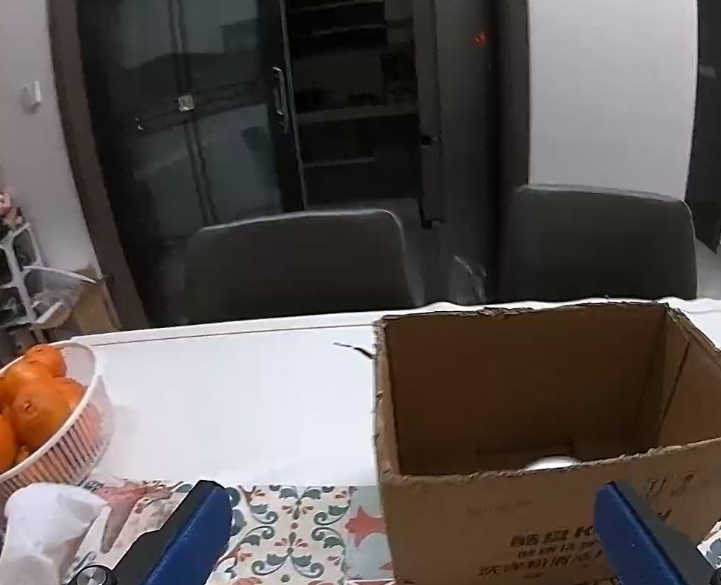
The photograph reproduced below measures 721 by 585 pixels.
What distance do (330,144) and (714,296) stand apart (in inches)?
105.24

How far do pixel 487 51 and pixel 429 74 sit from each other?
0.704 feet

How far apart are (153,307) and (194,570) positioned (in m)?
1.890

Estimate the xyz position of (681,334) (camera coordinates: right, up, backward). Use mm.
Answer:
(234, -23, -267)

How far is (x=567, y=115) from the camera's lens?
1.184m

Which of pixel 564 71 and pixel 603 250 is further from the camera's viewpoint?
pixel 564 71

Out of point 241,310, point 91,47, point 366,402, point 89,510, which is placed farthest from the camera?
point 91,47

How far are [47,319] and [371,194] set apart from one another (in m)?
2.402

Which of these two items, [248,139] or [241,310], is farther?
[248,139]

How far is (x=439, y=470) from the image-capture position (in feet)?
1.154

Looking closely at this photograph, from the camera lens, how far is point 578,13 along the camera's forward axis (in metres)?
1.026

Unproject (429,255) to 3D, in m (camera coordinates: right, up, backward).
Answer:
(0.271, 0.150, -1.767)

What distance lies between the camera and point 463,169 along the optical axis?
152.2cm

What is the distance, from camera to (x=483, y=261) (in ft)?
5.499

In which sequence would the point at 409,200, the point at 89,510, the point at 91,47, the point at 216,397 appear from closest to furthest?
the point at 89,510
the point at 216,397
the point at 91,47
the point at 409,200

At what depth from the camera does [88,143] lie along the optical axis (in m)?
1.369

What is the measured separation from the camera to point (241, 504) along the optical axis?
354 mm

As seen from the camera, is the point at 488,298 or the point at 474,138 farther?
the point at 488,298

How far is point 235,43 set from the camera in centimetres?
126.3

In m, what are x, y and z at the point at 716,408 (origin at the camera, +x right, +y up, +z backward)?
(0.236, -0.070, -0.222)

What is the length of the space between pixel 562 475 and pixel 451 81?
4.806 feet

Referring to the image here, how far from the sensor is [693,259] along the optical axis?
2.200 ft

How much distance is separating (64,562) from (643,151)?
162.0 cm
